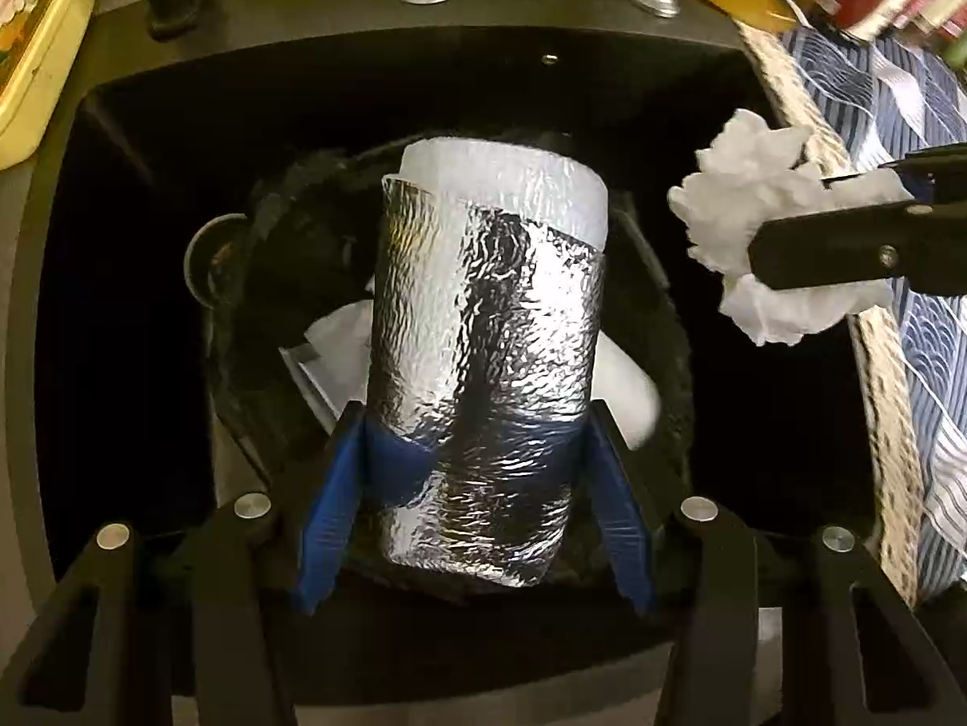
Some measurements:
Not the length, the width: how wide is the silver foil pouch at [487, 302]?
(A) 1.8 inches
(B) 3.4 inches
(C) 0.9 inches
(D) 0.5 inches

A

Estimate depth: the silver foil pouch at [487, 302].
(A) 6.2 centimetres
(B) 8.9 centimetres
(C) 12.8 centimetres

B

